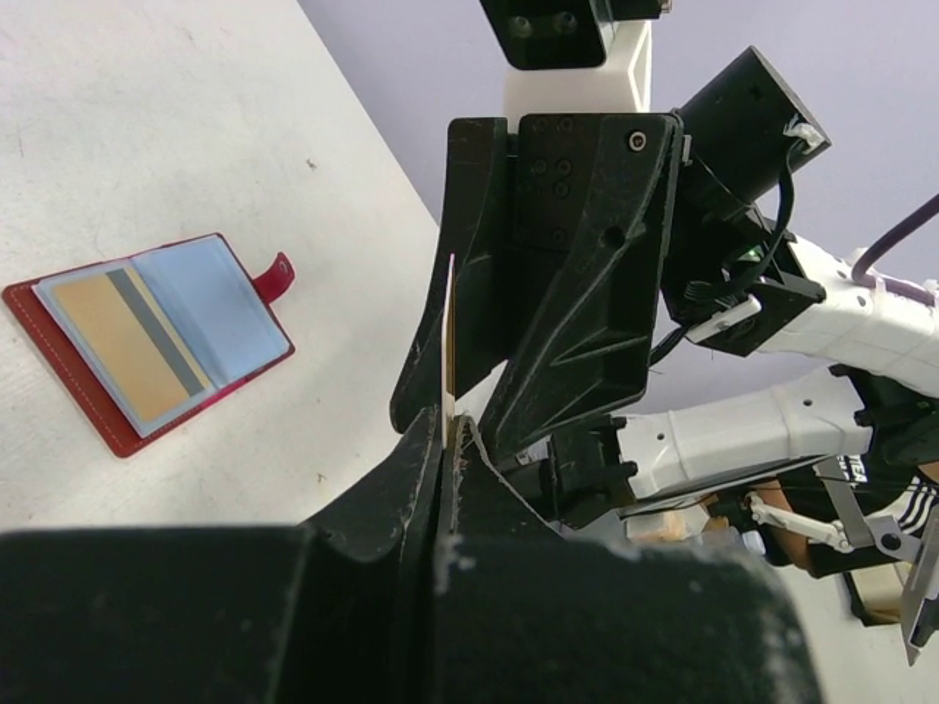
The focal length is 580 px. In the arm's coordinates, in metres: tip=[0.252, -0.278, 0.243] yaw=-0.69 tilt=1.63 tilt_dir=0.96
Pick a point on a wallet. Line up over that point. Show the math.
Wallet: pixel (151, 333)
Spot straight below the gripper: (36, 615)
Gap right in the picture: about -0.022 m (measured parallel to the ground, though from here the point appears right of the landing spot)
Gap up in the picture: about 0.153 m
Picture right, in the arm's axes = (cos(yaw), sin(yaw)) = (cos(-0.69), sin(-0.69)) = (0.771, -0.637)
Picture up, in the arm's axes = (-sin(yaw), cos(yaw)) = (0.637, 0.771)
Move = gap right * picture right + gap up * picture up = -0.022 * (0.771, -0.637) + 0.153 * (0.637, 0.771) = (0.080, 0.132) m
Goal = tip + move = (0.252, -0.278) + (0.080, 0.132) = (0.332, -0.146) m
Distance to move = sqrt(0.080^2 + 0.132^2) = 0.154 m
Lined up before the move (within 0.02 m)? 0.154 >= 0.02, so no
